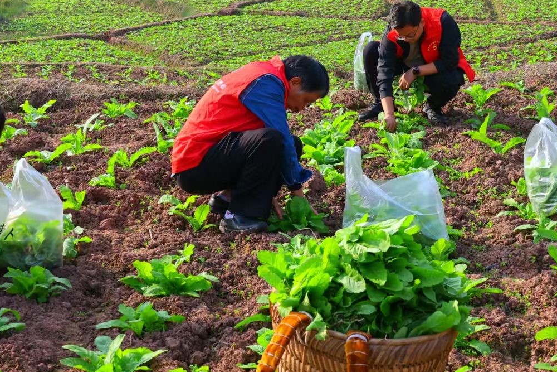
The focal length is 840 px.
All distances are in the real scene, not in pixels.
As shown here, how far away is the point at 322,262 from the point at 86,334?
1.79 meters

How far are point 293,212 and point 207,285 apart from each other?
3.01 feet

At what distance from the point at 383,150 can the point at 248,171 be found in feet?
5.68

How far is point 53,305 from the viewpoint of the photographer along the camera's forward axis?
4283mm

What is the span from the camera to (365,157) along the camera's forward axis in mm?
6364

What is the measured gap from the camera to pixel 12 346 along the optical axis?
12.5 ft

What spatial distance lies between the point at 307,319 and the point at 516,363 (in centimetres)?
146

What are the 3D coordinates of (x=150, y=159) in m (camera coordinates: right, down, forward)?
(-0.95, -0.20, 6.31)

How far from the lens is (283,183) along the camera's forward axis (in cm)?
501

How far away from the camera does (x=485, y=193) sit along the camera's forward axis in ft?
18.4

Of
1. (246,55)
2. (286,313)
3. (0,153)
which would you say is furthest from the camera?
(246,55)

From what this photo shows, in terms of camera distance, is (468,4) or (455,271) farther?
(468,4)

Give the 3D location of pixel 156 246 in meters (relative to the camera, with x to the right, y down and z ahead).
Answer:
(-0.70, 0.35, 4.93)

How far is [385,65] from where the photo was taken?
6.86 meters

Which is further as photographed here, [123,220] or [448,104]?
[448,104]

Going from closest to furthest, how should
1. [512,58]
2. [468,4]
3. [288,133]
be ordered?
[288,133] < [512,58] < [468,4]

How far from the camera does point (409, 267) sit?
9.03 feet

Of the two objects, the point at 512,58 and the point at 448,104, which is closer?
the point at 448,104

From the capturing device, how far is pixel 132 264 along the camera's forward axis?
15.4 ft

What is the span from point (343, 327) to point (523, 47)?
10.9 metres

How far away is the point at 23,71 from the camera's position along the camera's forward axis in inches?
446

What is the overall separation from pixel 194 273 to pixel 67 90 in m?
4.31

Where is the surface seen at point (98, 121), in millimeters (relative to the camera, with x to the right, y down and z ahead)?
(-1557, -558, 7365)
